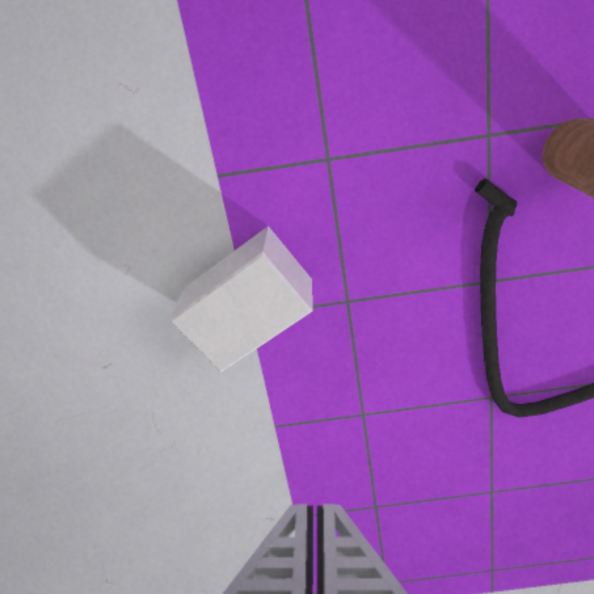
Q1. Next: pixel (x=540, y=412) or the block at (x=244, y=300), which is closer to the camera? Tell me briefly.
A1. Of pixel (x=540, y=412) and the block at (x=244, y=300), the camera is closer to the block at (x=244, y=300).

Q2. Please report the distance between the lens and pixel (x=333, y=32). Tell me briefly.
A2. Pixel (x=333, y=32) sits 16.0 cm from the camera.

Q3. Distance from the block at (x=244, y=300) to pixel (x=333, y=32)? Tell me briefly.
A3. Straight-line distance, pixel (x=333, y=32) to the block at (x=244, y=300): 8.9 cm.

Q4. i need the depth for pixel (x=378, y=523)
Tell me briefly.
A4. Seen from the camera, pixel (x=378, y=523) lies at a depth of 25.3 cm.

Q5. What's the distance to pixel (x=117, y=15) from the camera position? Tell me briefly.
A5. Pixel (x=117, y=15) is at a depth of 15.9 cm.

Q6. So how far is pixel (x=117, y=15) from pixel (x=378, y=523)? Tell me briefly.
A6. In the real scene, pixel (x=117, y=15) and pixel (x=378, y=523) are separated by 23.6 cm, point to point.

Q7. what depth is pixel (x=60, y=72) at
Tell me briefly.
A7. Pixel (x=60, y=72) sits 16.7 cm from the camera.

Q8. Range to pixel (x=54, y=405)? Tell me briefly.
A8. Relative to the camera, pixel (x=54, y=405) sits at a depth of 22.4 cm.

